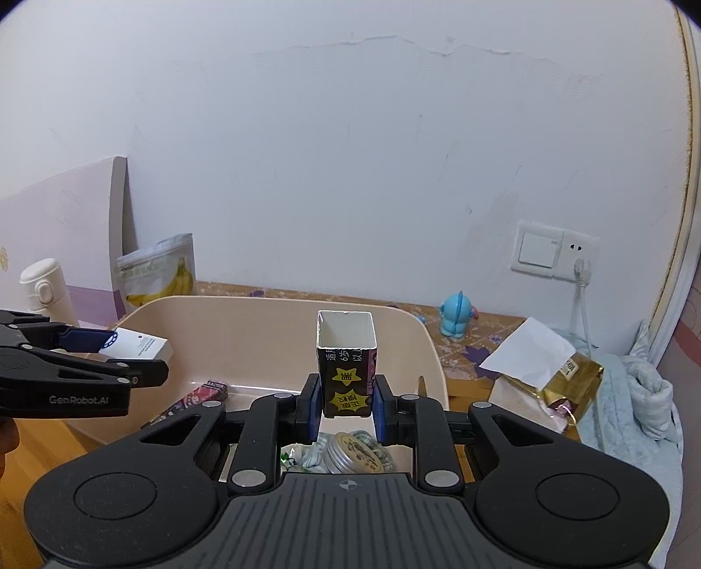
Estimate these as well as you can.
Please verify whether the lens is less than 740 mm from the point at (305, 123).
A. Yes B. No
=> A
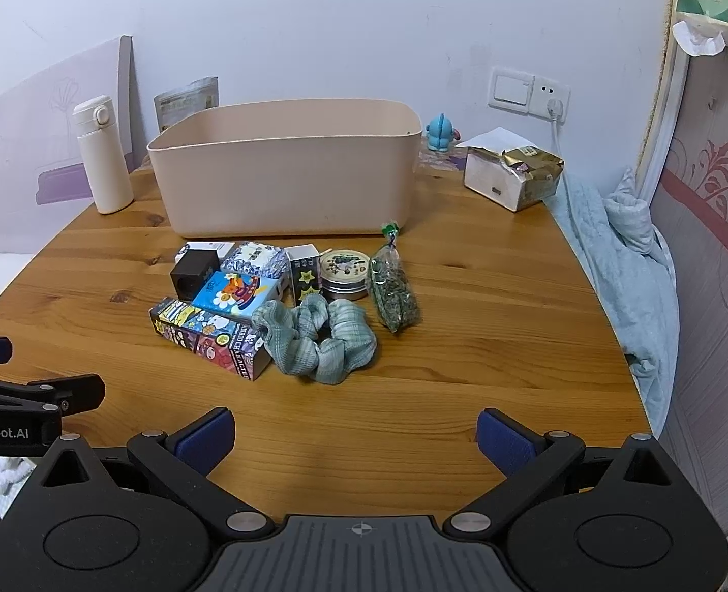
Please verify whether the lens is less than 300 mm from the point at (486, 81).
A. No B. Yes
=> A
